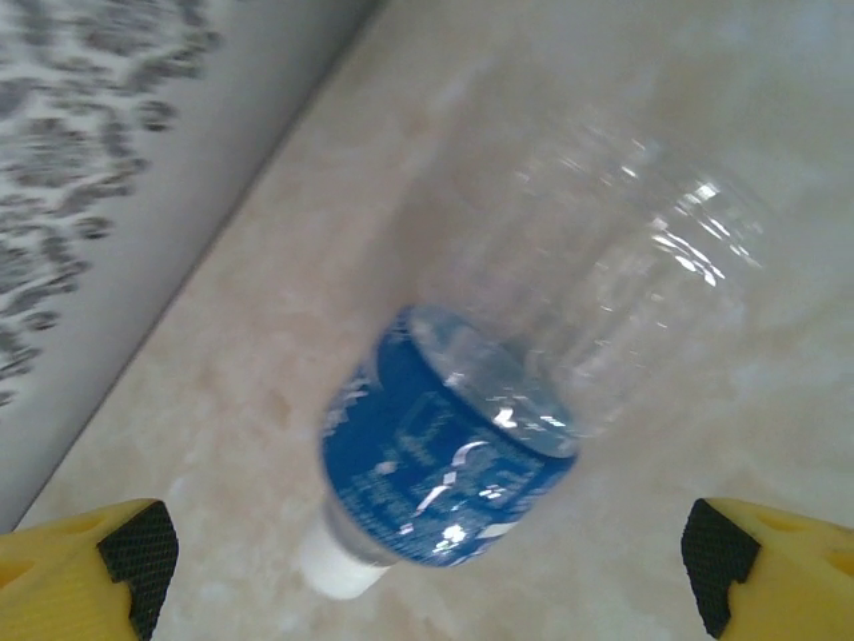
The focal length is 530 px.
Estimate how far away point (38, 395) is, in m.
0.282
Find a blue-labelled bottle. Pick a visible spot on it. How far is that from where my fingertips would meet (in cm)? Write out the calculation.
Where the fingertips would meet: pixel (430, 524), depth: about 9.3 cm
Blue-labelled bottle: pixel (443, 444), depth: about 12.1 cm
Ahead = object depth - fingertip depth = 12.1 - 9.3 = 2.8 cm
Right of the fingertips: about 0.3 cm
Down from the fingertips: about -0.8 cm
Straight-line distance = sqrt(ahead^2 + right^2 + down^2) = sqrt(2.8^2 + 0.3^2 + (-0.8)^2) = 2.9 cm
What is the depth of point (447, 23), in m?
0.190
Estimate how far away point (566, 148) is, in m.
0.170
